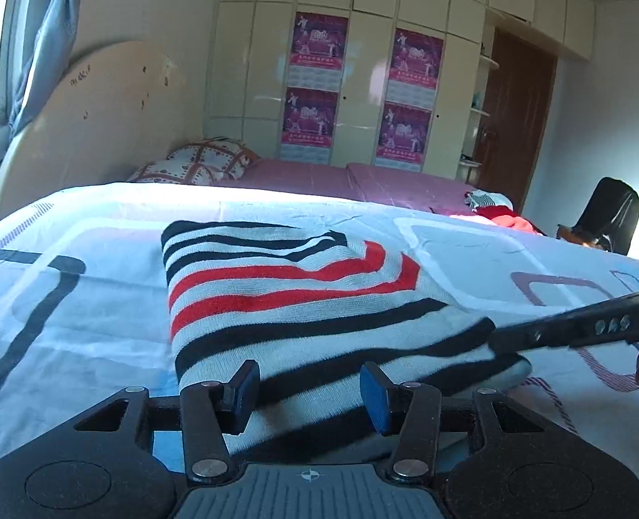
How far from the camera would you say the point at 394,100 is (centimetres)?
242.6 centimetres.
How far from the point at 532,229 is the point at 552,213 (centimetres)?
My estimate is 219.8 centimetres.
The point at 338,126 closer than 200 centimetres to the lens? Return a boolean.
false
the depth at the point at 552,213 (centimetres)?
That's 296.4 centimetres.
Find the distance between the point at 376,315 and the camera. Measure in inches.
Around 8.6 inches.
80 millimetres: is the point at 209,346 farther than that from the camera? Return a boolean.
true
